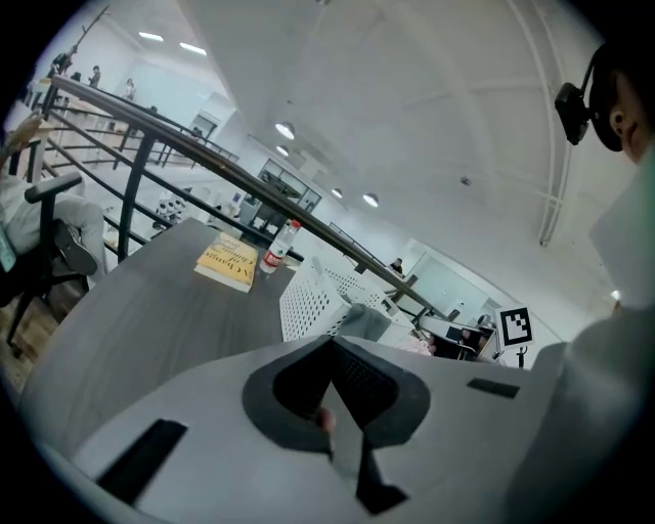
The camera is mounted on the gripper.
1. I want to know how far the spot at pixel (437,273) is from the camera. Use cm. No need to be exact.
460 cm, roughly.
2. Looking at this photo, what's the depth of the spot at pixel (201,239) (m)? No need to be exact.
Roughly 0.44 m.
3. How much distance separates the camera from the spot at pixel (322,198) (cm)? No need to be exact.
Approximately 626 cm.
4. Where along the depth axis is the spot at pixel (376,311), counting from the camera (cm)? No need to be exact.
Approximately 29 cm.
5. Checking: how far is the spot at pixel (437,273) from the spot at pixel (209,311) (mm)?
Roughly 5821 mm.
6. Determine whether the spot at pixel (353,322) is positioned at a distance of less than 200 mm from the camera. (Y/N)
N.
